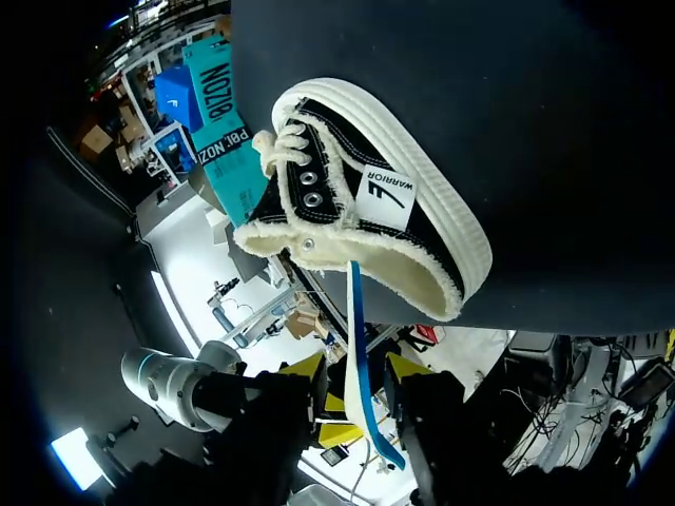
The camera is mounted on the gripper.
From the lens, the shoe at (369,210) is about 12.9 cm away.
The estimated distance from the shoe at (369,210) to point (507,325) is 16.0 cm.
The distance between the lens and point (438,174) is 14.0 cm.
